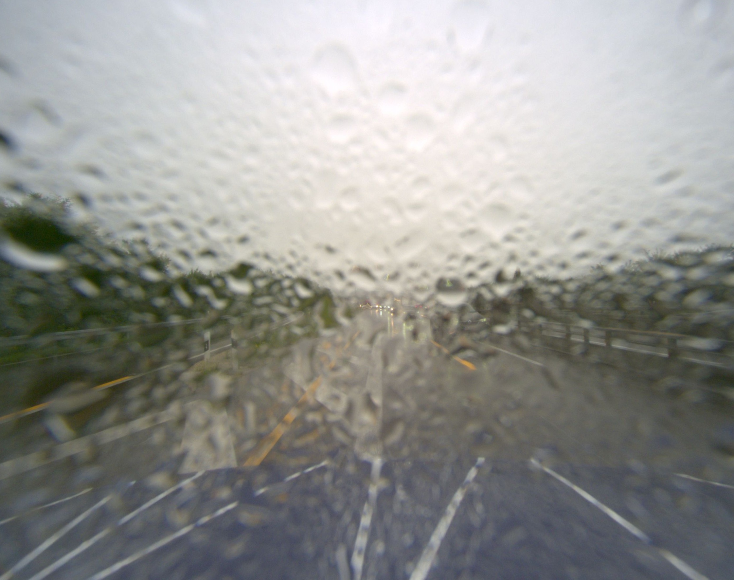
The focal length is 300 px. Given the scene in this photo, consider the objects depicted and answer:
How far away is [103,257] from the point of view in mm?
19197

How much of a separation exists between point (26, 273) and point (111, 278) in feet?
15.9

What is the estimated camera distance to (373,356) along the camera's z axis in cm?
941

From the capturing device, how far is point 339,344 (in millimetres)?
12581

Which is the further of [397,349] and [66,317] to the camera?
[66,317]

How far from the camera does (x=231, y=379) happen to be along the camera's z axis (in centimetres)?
725

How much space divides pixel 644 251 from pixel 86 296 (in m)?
62.3

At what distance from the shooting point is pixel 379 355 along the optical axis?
9385 millimetres

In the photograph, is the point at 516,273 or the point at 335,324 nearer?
the point at 335,324

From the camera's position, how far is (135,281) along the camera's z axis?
22.7 metres

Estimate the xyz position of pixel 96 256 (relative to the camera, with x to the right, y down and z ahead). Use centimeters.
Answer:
(-1611, -195, 1889)

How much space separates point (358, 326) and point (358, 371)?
14700 mm

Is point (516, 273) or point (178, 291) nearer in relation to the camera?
point (178, 291)

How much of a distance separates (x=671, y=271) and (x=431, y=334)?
145ft

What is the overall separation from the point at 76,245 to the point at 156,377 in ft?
46.4

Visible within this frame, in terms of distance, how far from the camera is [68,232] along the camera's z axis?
1740 centimetres

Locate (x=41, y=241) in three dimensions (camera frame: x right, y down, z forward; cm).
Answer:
(-1700, -249, 1674)

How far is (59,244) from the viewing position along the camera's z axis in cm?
1546

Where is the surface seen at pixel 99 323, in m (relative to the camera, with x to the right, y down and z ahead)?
(-16.49, 2.14, 19.26)

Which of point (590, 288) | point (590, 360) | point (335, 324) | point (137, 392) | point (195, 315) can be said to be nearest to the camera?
point (137, 392)

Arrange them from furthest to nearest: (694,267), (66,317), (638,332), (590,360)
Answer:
(694,267) > (66,317) > (638,332) > (590,360)

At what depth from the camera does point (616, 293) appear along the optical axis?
45.8 metres

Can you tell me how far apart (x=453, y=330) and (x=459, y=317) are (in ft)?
2.06
